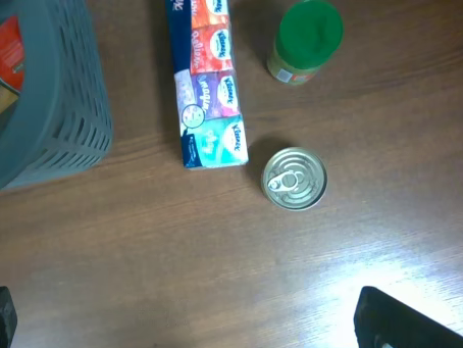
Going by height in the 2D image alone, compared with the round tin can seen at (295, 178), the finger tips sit lower.
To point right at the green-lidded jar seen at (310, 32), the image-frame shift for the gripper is up.
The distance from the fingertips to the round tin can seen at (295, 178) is 330 mm.
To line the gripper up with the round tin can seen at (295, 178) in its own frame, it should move 127 mm right and 88 mm down.
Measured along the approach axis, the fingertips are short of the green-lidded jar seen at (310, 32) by 310 mm.
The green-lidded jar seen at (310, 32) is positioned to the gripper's right.
